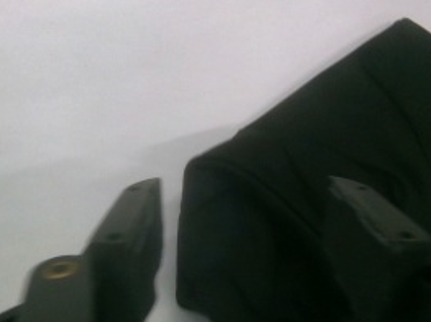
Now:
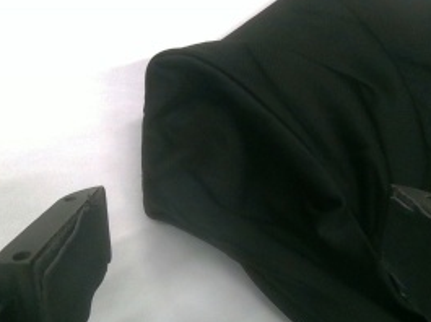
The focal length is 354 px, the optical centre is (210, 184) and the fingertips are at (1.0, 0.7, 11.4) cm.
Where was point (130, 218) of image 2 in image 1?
[163, 304]
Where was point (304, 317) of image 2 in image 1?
out of view
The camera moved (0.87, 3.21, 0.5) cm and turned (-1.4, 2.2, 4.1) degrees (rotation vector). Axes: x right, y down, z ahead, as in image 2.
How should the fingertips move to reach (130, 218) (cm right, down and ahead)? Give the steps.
Same point in image 1: (163, 304)
Lens distortion: small
Without the rotation = (163, 304) rotated by (1.4, -2.2, -4.1) degrees = (158, 299)
Parallax in y = 299 - 218 = 81 px
Pixels from centre = 299 - 184 = 115 px
Depth = (focal length * move down - pixels from centre * move ahead) / parallax = (354 * 3.21 - 115 * 0.5) / 81 = (1136.34 - 57.5) / 81 = 1078.84 / 81 = 13.3 cm
Right of the camera = (x - centre x) * depth / focal length = (130 - 210) * 13.3 / 354 = -3.0 cm
Down from the camera = (y - centre y) * depth / focal length = (218 - 184) * 13.3 / 354 = 1.3 cm
From the fingertips = (right, down, depth) - fingertips = (-3.0, 1.3, 13.3) - (1.0, 0.7, 11.4) = (-4.0, 0.6, 1.9) cm
Would closing now pinch that exact spot? no
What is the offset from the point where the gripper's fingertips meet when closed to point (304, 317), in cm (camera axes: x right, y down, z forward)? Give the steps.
Same point in image 1: out of view, so can't triangulate
Estimated depth ~ 12.5 cm
Right of the camera = (x - centre x) * depth / focal length = (304 - 210) * 12.5 / 354 = 3.3 cm
Down from the camera = (y - centre y) * depth / focal length = (317 - 184) * 12.5 / 354 = 4.7 cm
From the fingertips = (right, down, depth) - fingertips = (3.3, 4.7, 12.5) - (1.0, 0.7, 11.4) = (2.3, 4.0, 1.1) cm
Would closing now pinch that exact spot? no
